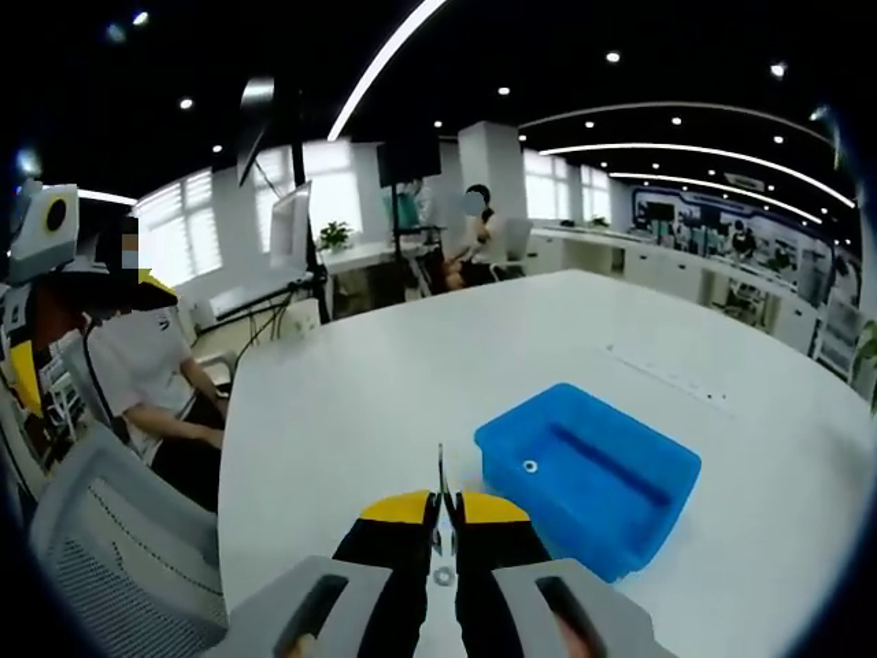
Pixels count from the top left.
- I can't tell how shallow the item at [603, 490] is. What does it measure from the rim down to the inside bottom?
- roughly 1.9 in
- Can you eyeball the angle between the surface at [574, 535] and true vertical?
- roughly 0°
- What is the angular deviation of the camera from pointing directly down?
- roughly 68°
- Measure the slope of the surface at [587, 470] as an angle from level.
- roughly 1°
